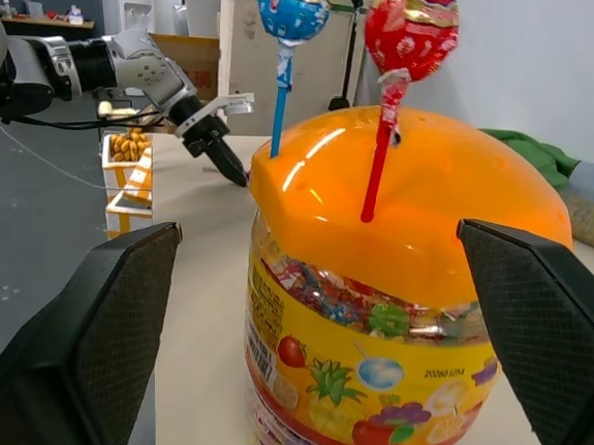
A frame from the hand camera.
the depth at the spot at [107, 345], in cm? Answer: 6.5 centimetres
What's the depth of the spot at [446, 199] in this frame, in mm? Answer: 144 millimetres
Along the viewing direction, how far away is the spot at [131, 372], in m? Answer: 0.073 metres
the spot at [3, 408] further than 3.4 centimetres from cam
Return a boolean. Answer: true
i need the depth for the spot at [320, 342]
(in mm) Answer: 170 millimetres
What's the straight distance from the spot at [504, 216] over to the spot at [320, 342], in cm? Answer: 8.7 centimetres
